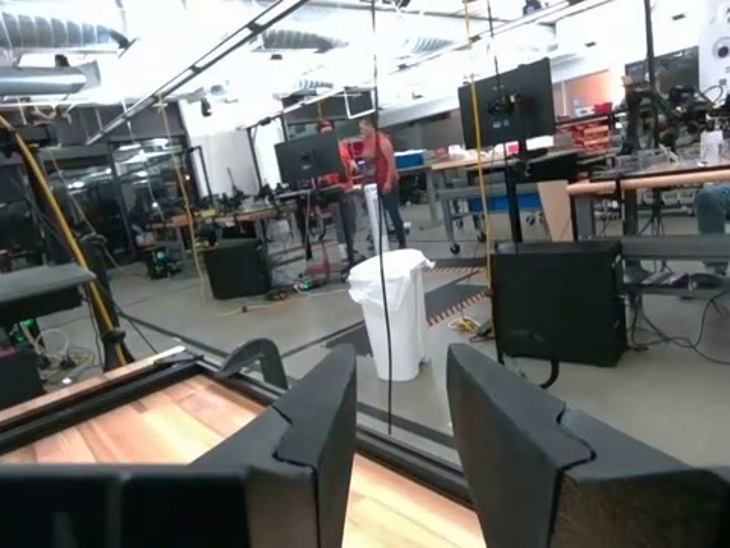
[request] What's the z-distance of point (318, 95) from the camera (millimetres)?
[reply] 5462 mm.
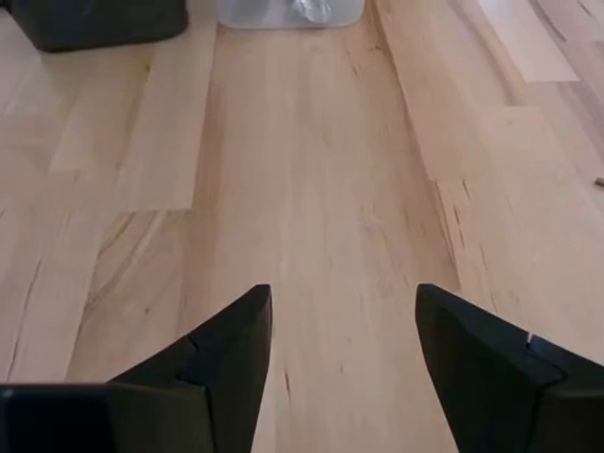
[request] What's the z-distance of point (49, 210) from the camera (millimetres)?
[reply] 235 mm.
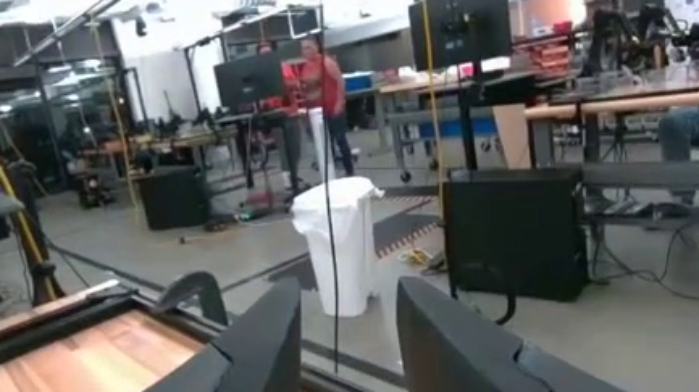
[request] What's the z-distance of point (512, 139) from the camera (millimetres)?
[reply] 3177 mm.
